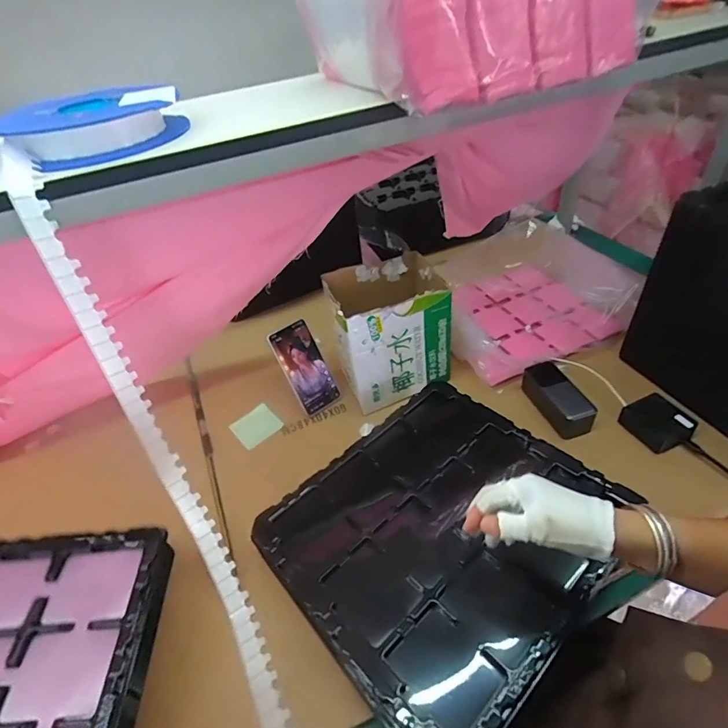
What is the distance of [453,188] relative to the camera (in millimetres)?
879

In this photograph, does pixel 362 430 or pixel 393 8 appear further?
pixel 362 430

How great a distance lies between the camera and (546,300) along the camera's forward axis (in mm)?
980

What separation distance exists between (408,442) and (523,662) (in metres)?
0.294

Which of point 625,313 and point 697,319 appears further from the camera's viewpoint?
point 625,313

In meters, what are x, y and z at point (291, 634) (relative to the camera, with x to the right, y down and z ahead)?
(-0.086, 0.321, 0.526)

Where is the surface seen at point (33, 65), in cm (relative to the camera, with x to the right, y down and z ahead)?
(-99.4, -89.9, 133.1)

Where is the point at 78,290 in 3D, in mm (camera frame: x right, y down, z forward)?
(-306, -79, 475)

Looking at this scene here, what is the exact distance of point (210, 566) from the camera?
575 millimetres

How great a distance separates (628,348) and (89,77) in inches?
64.94

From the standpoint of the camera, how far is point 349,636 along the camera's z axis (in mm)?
467

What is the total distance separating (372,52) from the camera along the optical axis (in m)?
0.497

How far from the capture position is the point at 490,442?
25.14 inches

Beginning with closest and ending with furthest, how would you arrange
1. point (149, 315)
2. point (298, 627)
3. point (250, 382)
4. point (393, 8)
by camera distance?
point (393, 8), point (298, 627), point (149, 315), point (250, 382)

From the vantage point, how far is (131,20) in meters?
1.118

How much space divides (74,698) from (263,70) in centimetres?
120.1

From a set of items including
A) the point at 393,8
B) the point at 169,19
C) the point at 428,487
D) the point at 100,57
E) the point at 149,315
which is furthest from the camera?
the point at 100,57

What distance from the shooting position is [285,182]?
2.171 ft

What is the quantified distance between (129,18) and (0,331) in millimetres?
930

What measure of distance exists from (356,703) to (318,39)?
2.684 feet

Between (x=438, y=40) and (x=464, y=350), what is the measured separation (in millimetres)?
485

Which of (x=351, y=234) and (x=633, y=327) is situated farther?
(x=351, y=234)

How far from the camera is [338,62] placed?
0.590m
